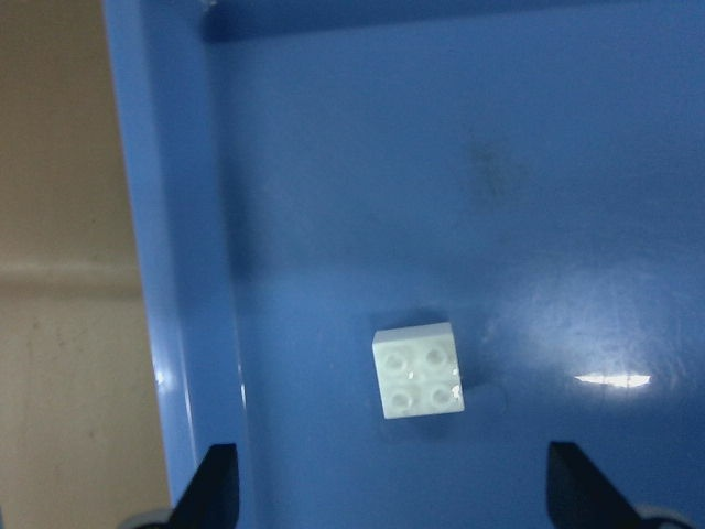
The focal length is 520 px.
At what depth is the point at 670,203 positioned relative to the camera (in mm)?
194

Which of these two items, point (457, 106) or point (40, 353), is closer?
point (457, 106)

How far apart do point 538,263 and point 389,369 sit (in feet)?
0.236

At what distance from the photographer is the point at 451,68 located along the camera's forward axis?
7.43 inches

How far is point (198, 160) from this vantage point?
7.92 inches

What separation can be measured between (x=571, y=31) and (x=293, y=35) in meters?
0.101

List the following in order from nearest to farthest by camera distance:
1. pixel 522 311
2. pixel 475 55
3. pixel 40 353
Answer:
pixel 475 55, pixel 522 311, pixel 40 353

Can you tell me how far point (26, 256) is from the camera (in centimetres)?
22.0

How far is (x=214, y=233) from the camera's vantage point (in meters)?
0.209

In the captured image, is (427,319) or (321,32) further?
(427,319)

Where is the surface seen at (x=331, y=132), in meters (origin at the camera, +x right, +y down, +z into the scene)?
(-0.012, -0.050, 0.197)

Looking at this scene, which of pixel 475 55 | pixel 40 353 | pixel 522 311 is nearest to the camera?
pixel 475 55

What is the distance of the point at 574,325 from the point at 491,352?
0.114 feet

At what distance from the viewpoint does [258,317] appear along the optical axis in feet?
0.715

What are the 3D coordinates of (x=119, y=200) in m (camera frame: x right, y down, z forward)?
(-0.099, -0.026, 0.211)

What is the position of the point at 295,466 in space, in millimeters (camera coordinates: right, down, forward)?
(-30, 93, 234)

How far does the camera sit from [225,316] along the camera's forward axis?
21.7 cm

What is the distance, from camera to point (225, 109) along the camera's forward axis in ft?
0.648

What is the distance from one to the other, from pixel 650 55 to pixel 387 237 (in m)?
0.115

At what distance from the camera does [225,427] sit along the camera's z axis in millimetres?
222

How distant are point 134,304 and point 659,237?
8.41 inches

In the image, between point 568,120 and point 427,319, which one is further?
point 427,319

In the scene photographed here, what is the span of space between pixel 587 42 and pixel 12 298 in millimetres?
256
